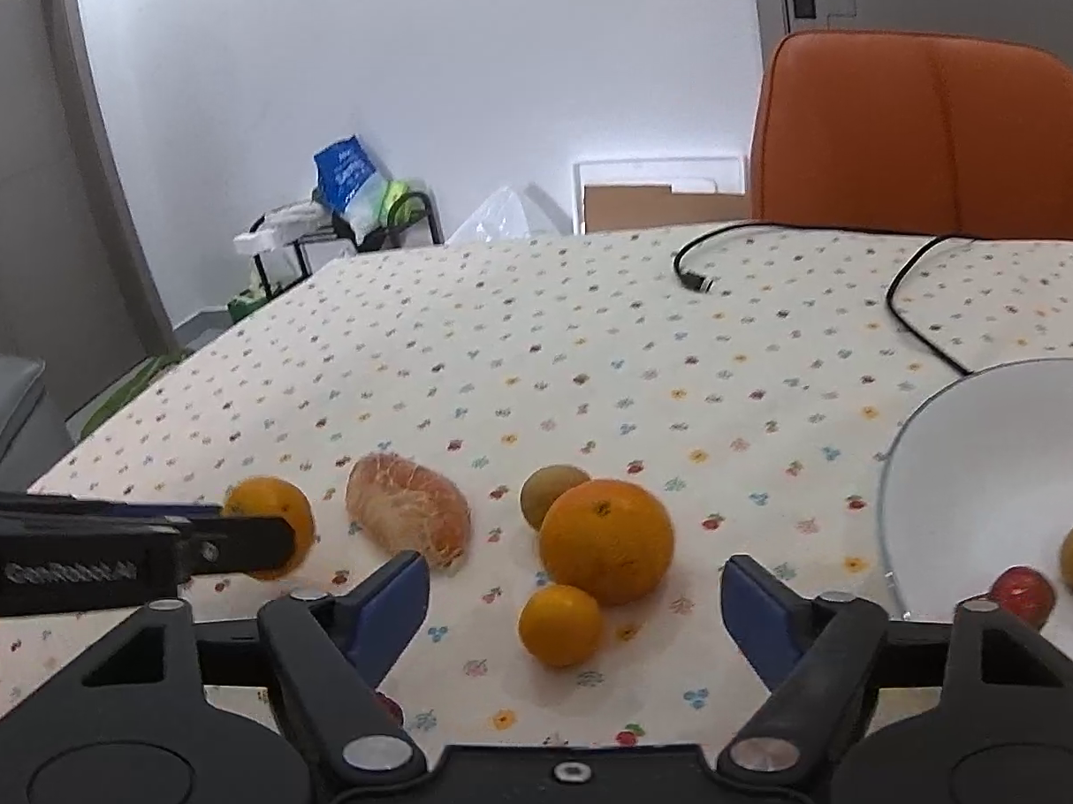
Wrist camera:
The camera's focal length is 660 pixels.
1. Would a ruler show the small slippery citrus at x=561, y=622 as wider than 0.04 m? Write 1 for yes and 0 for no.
0
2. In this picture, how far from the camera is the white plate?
0.209 m
